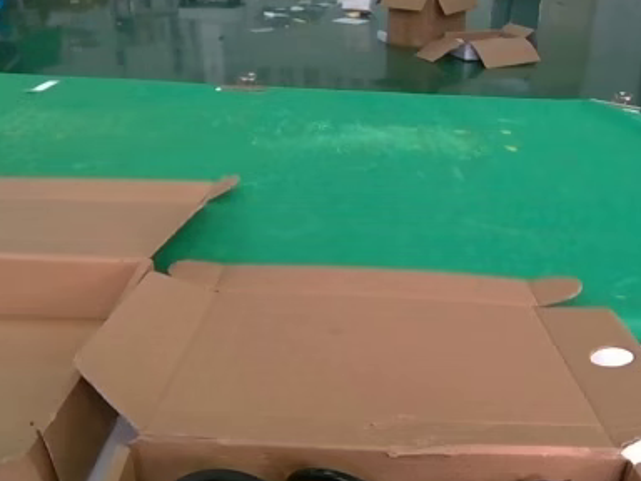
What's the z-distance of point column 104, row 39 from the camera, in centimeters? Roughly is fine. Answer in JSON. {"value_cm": 416}
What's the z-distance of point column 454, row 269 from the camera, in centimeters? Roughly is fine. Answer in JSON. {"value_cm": 51}
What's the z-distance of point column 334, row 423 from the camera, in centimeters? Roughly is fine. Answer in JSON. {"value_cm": 32}
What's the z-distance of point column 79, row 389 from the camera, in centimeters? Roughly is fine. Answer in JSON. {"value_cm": 35}
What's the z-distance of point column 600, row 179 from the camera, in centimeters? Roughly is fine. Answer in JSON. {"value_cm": 66}
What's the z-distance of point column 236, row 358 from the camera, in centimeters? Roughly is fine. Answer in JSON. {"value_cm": 38}
